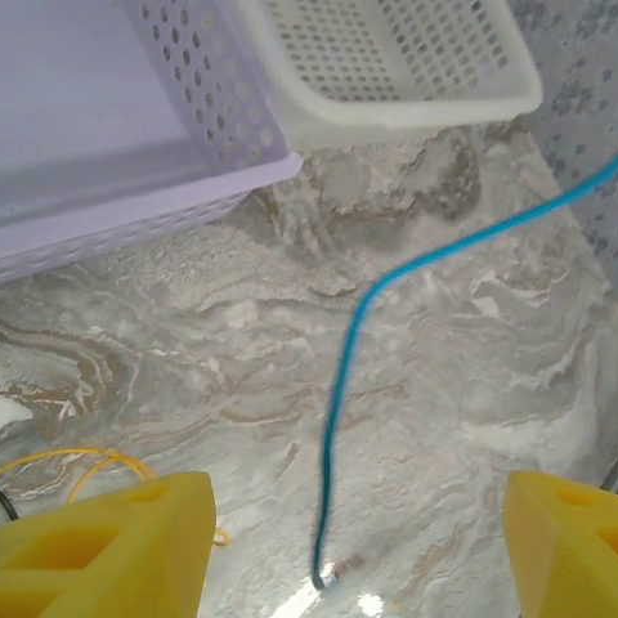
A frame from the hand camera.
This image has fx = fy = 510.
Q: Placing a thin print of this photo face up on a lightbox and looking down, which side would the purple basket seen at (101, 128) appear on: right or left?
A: Left.
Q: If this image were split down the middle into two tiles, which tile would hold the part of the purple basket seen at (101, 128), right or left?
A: Left.
